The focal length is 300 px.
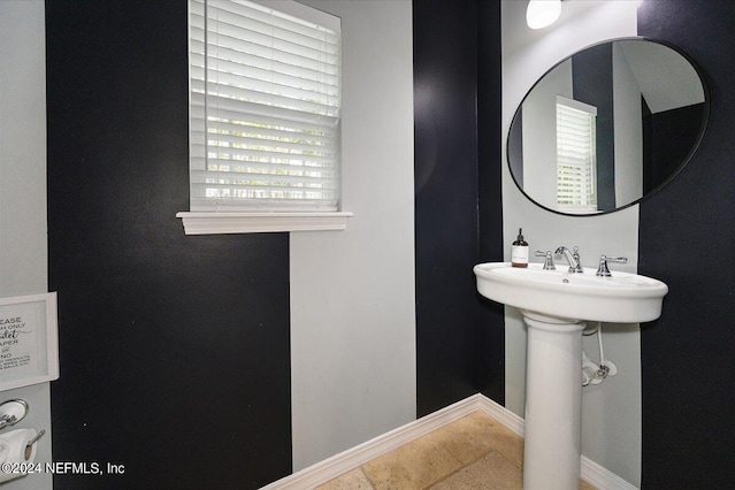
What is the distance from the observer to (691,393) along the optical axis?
1.03 meters

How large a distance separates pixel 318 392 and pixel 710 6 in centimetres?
196

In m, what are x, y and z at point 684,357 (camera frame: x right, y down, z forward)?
(1.11, 0.39, 1.04)

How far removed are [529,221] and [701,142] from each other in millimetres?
633

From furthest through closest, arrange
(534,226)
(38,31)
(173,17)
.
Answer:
(534,226), (173,17), (38,31)

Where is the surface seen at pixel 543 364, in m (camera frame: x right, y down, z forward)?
(0.64, 0.44, 1.10)

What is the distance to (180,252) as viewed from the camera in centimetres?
103

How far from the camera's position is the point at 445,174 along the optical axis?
1.64 meters

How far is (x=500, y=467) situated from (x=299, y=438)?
3.06 ft

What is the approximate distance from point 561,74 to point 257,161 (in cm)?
141

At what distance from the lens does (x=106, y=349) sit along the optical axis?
936mm

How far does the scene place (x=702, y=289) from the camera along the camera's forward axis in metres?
1.00

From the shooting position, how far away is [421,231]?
1561 mm

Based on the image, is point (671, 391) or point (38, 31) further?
point (671, 391)

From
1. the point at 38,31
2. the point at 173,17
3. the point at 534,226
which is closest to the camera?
the point at 38,31

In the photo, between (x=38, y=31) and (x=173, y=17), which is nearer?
(x=38, y=31)

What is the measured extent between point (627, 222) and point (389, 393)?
1269 millimetres

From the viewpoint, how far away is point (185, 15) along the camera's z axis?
1.02 metres

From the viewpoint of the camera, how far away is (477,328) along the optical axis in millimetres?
1806

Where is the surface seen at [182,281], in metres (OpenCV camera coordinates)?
(-0.64, 0.12, 1.03)

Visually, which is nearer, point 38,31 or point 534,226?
point 38,31

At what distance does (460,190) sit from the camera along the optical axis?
170 centimetres

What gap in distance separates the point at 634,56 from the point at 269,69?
1.41 m
